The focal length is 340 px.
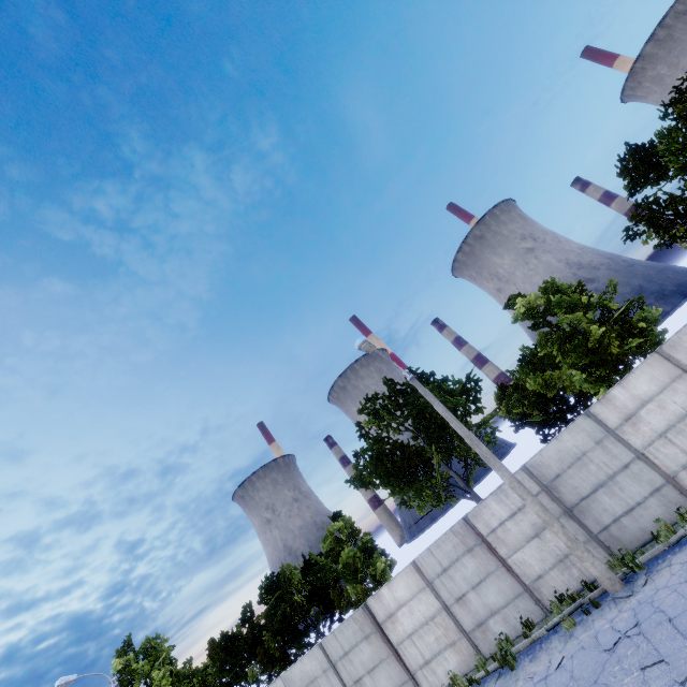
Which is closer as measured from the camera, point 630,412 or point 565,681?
point 565,681

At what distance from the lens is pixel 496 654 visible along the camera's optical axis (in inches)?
437

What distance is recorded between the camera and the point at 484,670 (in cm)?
1133

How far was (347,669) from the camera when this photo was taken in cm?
1421

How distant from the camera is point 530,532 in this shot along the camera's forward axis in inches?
473

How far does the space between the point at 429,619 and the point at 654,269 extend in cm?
8663

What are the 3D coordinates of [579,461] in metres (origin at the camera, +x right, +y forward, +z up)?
(8.03, 11.70, -4.00)

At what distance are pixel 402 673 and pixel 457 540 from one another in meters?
5.65

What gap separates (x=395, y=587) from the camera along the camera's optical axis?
45.5 ft

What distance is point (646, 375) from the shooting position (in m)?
11.2

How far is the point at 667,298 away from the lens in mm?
64188

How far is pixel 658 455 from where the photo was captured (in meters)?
10.8

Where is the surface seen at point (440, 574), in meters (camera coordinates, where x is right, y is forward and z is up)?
(3.73, 13.19, -8.88)

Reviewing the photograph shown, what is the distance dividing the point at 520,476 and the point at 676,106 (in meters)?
15.6

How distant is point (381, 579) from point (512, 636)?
920cm

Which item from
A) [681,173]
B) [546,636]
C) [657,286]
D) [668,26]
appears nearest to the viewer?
[546,636]

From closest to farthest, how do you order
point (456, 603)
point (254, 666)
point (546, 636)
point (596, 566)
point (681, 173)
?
point (596, 566), point (546, 636), point (456, 603), point (681, 173), point (254, 666)

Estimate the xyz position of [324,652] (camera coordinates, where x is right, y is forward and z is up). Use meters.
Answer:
(-0.80, 14.68, -13.19)

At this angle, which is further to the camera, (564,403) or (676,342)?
(564,403)

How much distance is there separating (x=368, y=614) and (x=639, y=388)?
13234 millimetres

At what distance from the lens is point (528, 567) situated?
11906mm

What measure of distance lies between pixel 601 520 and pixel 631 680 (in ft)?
16.0

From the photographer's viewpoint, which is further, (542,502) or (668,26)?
(668,26)
